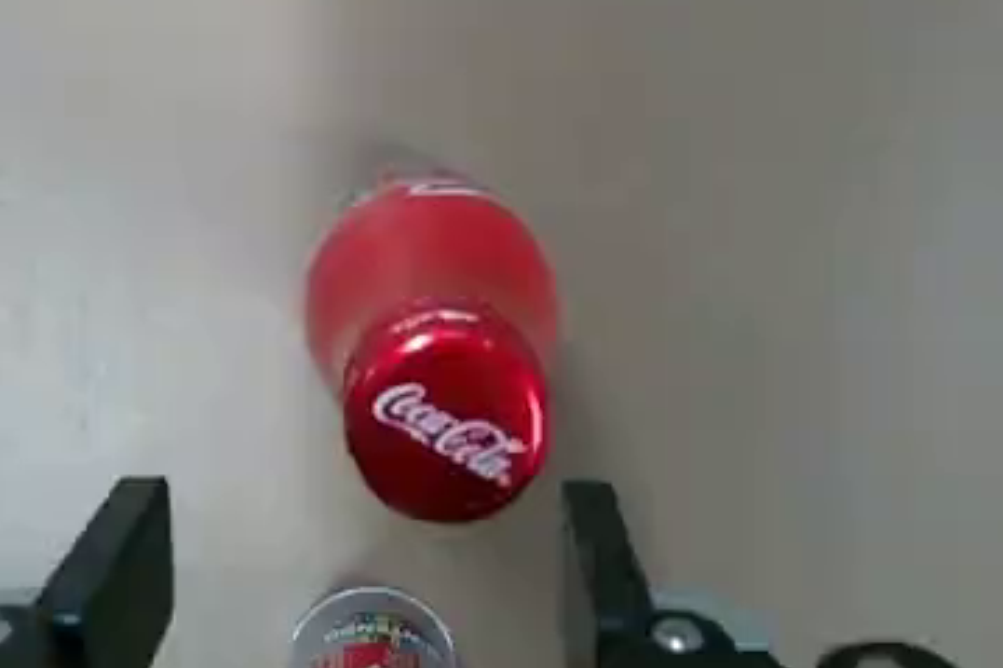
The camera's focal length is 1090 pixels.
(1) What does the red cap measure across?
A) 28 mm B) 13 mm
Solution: A
